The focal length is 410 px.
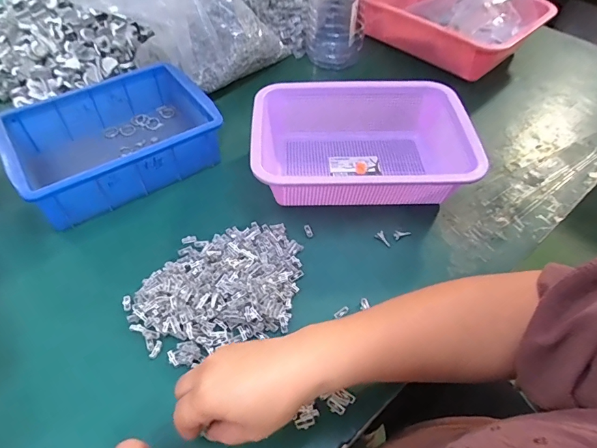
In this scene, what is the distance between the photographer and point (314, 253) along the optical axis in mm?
463

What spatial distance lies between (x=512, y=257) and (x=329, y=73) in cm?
43.5

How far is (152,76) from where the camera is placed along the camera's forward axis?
1.920 feet

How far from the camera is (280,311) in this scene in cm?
40.8

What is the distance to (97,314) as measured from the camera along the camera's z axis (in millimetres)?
411

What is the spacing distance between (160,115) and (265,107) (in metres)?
0.18

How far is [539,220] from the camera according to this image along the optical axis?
506 millimetres

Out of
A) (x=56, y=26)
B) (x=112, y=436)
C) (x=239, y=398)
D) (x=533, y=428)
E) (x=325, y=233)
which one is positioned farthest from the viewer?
(x=56, y=26)

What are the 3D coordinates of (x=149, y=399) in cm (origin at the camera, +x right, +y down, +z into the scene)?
(-13.5, 15.8, 36.3)

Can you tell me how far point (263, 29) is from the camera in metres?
0.66

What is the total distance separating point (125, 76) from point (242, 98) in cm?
18.8

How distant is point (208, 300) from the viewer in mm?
409

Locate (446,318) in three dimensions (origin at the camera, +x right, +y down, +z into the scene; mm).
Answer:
(109, 70, 303)

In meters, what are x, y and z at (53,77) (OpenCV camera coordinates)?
(-0.383, -0.229, 0.625)

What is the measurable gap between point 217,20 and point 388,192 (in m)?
0.40

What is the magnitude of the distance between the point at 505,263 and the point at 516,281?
0.16 meters

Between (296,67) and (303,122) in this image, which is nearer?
(303,122)

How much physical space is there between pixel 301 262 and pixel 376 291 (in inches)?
3.39

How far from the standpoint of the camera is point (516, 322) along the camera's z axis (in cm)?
29.9

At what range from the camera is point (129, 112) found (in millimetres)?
597

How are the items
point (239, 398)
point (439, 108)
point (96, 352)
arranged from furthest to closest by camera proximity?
point (439, 108), point (96, 352), point (239, 398)

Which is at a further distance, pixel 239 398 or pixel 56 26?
pixel 56 26

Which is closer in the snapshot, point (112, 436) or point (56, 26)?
point (112, 436)
